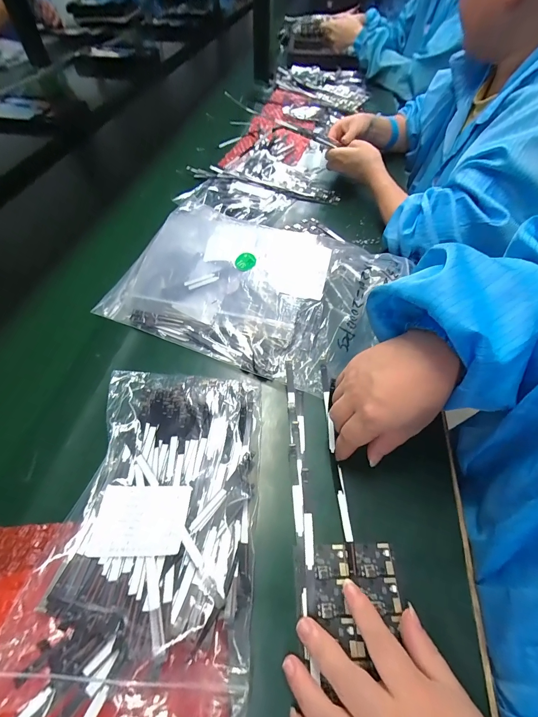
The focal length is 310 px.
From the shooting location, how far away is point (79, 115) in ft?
3.758

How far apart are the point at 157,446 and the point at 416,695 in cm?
24.3

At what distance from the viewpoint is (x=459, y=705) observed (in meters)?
0.181

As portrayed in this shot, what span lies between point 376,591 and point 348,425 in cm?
12.2

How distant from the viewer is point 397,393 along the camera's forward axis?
0.228m

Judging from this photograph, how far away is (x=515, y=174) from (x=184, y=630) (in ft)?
1.720

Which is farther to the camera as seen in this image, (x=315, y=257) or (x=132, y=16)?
(x=132, y=16)

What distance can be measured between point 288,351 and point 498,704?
297mm

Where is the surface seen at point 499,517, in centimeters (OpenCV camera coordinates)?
(16.4, 11.3, 22.2)

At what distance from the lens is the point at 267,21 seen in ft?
2.724

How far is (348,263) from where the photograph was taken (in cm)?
44.1

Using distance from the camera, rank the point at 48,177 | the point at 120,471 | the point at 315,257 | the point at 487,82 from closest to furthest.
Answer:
the point at 120,471 < the point at 315,257 < the point at 487,82 < the point at 48,177

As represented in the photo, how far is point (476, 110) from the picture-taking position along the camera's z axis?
451 millimetres

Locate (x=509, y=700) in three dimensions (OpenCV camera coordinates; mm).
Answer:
(150, 213, 194)

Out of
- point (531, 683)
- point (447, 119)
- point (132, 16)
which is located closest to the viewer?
point (531, 683)

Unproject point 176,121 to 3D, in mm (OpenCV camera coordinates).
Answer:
(-395, -1013, 1336)

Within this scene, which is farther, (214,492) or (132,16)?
(132,16)

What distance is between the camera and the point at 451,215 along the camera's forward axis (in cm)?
39.9

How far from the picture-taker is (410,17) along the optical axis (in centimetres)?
112.8

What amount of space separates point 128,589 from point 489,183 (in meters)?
0.525

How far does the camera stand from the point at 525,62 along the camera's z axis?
364 mm

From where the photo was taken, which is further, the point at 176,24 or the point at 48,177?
the point at 176,24

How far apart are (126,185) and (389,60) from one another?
3.708ft
